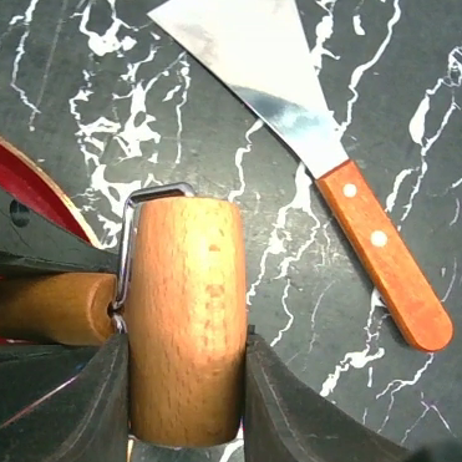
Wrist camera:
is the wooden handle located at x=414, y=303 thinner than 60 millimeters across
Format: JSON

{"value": true}

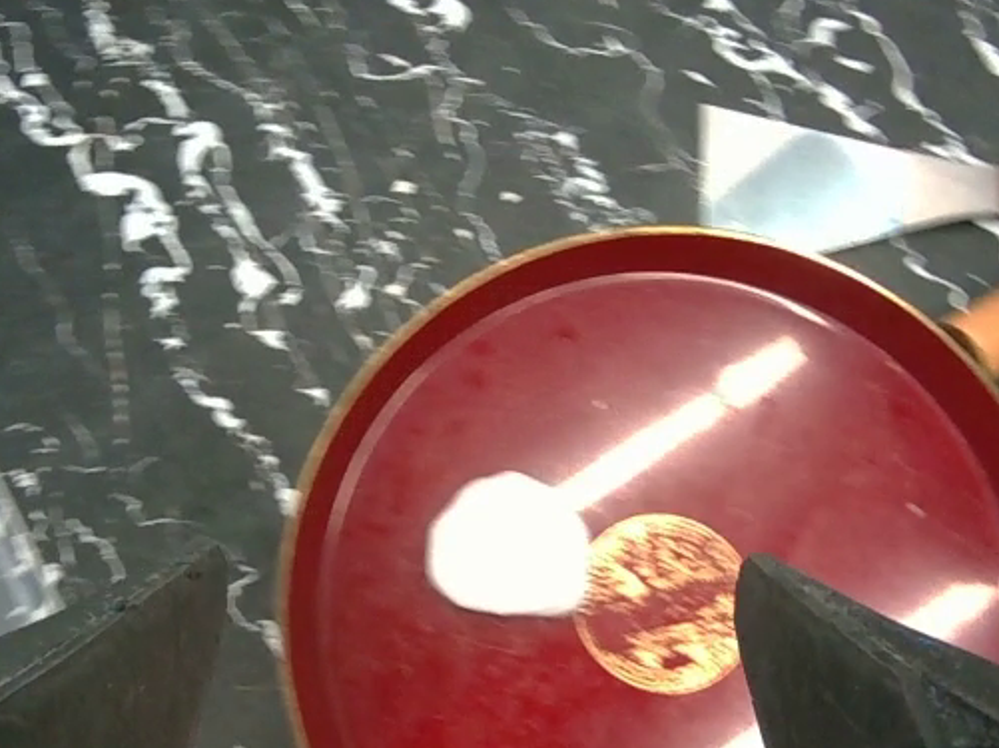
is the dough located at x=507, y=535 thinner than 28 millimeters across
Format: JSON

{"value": false}

